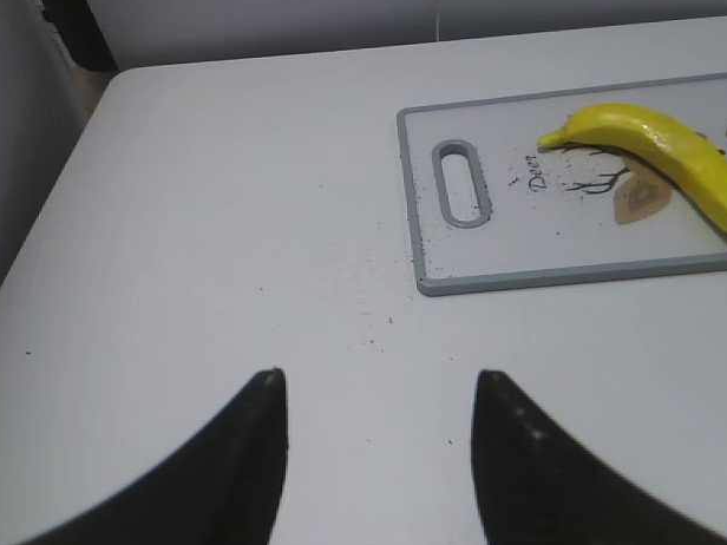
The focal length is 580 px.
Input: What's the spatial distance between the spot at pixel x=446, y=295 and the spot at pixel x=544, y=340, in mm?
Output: 75
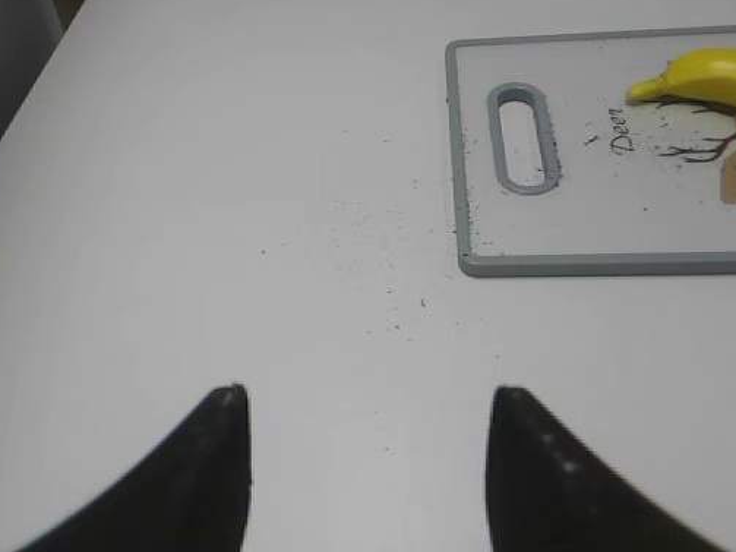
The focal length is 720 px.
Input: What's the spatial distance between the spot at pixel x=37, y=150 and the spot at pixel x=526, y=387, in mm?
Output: 381
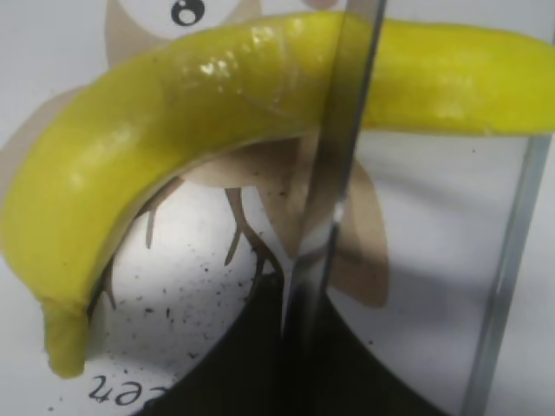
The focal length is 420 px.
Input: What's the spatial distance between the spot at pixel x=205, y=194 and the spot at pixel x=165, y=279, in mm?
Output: 28
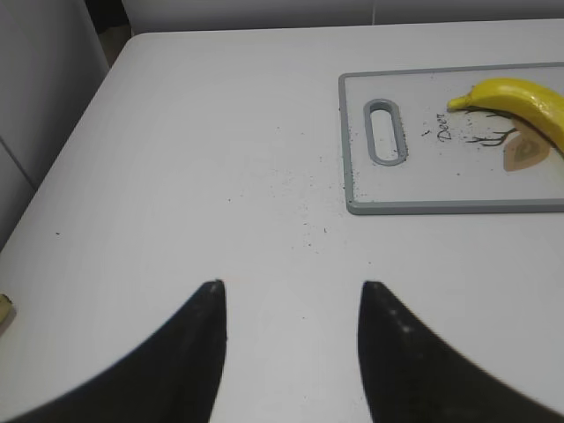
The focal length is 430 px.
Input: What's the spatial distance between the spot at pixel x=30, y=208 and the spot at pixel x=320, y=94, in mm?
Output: 353
